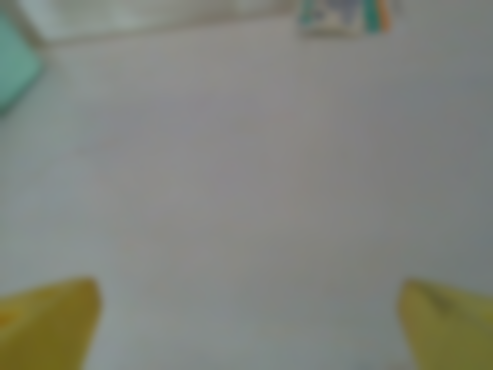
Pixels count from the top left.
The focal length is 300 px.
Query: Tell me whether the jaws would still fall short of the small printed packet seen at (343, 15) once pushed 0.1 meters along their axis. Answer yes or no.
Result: Yes
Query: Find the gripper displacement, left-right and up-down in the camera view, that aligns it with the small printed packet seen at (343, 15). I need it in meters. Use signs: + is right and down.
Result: [+0.105, -0.090]
